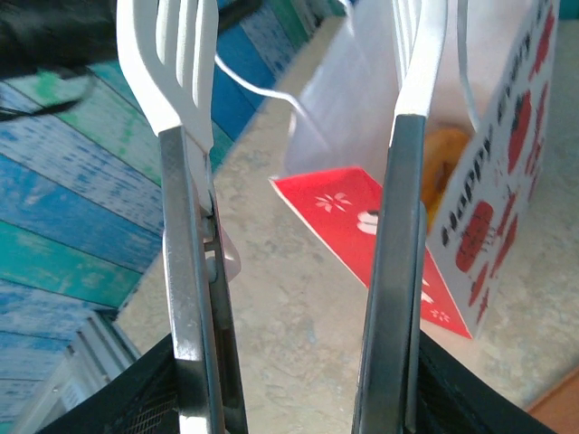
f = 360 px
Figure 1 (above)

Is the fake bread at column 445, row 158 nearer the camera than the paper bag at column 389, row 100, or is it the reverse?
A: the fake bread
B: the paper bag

B

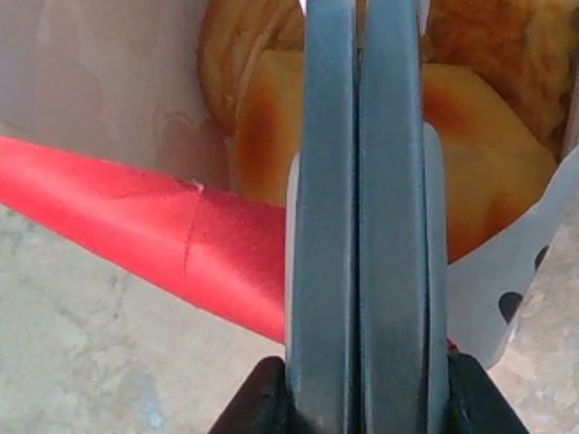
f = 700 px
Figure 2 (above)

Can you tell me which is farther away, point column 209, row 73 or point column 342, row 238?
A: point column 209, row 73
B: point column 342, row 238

A

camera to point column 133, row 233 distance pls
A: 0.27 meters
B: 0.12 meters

B

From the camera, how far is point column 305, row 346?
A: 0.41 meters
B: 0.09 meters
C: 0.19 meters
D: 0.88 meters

B

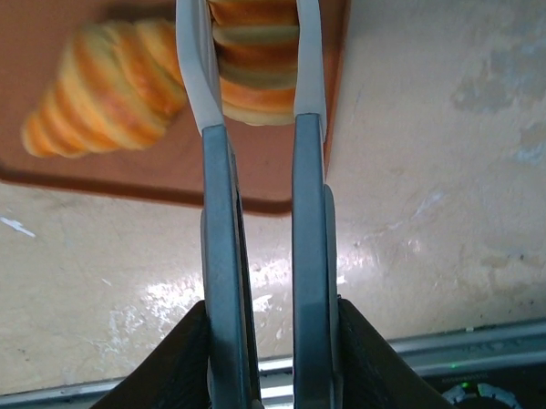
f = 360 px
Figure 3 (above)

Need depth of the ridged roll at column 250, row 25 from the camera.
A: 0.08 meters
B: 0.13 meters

B

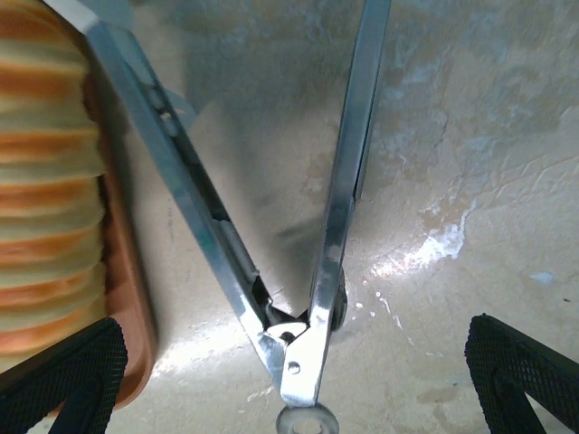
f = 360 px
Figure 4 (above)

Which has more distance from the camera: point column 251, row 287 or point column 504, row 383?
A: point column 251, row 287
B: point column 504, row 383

A

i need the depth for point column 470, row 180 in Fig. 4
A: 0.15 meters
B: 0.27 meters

A

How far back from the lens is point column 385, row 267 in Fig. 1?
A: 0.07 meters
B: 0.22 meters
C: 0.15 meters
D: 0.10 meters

A

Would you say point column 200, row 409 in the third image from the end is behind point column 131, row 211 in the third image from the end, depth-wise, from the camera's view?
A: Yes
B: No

A

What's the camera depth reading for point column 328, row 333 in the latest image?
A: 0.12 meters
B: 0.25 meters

A

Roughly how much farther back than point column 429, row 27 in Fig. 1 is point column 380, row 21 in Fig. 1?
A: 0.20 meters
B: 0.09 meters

A

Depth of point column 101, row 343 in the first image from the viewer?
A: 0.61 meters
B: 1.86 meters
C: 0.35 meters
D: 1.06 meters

A

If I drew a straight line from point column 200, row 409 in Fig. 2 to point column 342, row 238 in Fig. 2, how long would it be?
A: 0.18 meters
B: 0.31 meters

B

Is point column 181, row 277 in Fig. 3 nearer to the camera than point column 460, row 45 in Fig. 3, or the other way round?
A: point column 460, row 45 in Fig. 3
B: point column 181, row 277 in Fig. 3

A

